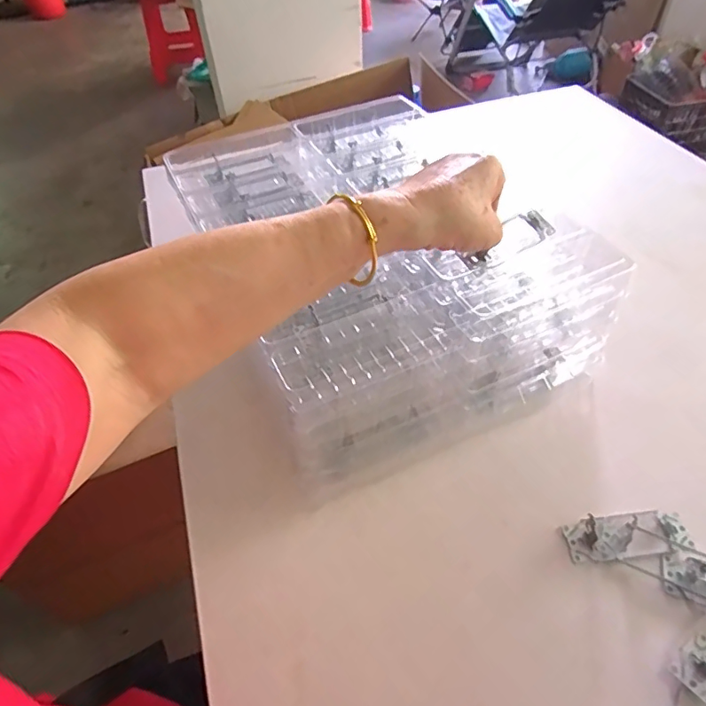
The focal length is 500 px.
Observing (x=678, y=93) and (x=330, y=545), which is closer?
(x=330, y=545)

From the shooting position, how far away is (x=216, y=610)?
0.412 meters

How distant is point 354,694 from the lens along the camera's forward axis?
1.209 feet

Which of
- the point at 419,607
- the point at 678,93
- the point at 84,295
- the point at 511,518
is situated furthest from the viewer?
the point at 678,93

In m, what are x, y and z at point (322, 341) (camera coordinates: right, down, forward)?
(-0.026, -0.010, 0.431)

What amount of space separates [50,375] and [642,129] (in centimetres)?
92.1

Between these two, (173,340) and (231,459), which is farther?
(231,459)

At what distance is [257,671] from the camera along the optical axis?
38.3cm

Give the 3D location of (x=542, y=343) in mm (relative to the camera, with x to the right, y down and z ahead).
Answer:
(187, -9, 494)

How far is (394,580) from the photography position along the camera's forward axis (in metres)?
0.423

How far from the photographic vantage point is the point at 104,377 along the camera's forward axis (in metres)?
0.296

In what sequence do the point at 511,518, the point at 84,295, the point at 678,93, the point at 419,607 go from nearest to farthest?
the point at 84,295 < the point at 419,607 < the point at 511,518 < the point at 678,93

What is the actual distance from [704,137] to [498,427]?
235.4 centimetres

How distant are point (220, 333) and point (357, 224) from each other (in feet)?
0.386

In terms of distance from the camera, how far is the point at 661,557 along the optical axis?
0.420 metres

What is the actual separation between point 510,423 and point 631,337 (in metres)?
0.191

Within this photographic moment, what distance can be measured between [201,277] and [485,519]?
0.323 meters

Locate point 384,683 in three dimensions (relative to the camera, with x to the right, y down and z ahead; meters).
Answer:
(0.023, 0.245, 0.371)

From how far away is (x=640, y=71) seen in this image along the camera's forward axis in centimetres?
216.4

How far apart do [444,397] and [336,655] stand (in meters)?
0.226

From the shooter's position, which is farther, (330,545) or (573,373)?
(573,373)

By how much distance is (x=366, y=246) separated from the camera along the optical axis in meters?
0.341

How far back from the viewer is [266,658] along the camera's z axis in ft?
1.278
